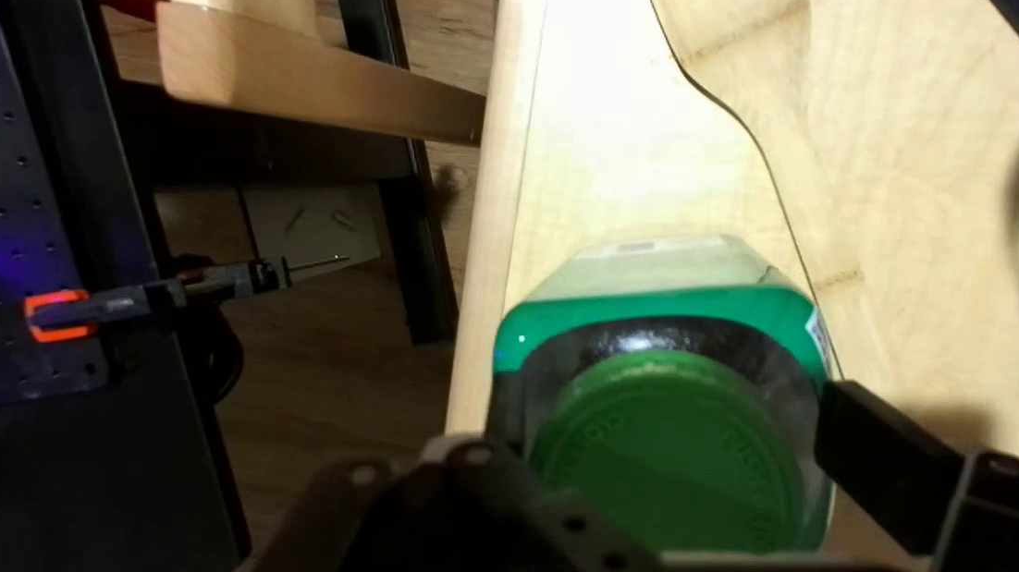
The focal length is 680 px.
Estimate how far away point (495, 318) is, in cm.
34.7
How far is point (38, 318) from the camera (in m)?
0.410
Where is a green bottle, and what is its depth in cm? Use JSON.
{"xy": [663, 347], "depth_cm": 15.6}
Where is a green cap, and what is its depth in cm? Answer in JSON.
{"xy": [663, 440], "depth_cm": 14.8}
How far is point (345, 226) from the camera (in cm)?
95.2
